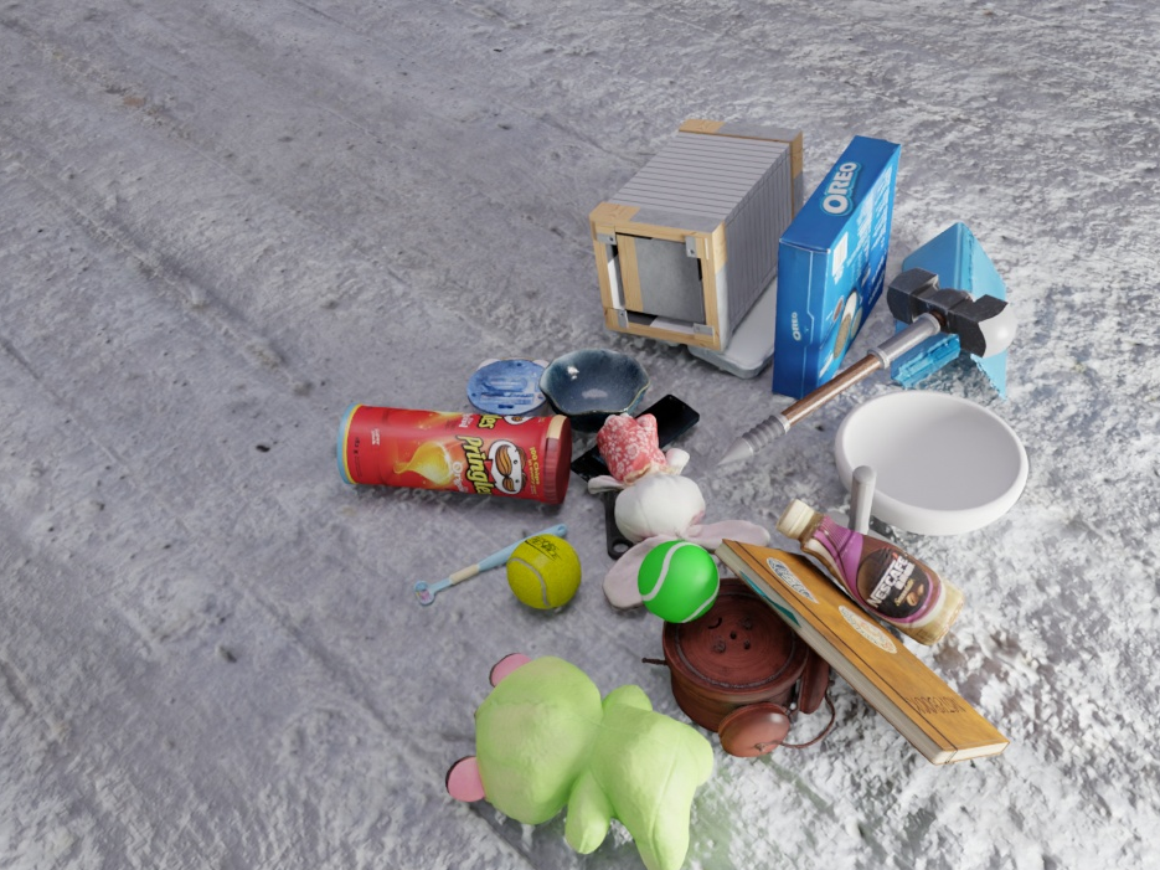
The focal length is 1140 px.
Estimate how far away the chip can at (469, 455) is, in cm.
110.7
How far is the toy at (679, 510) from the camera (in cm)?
104.7
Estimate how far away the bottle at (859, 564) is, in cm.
97.8
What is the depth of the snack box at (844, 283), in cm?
122.6
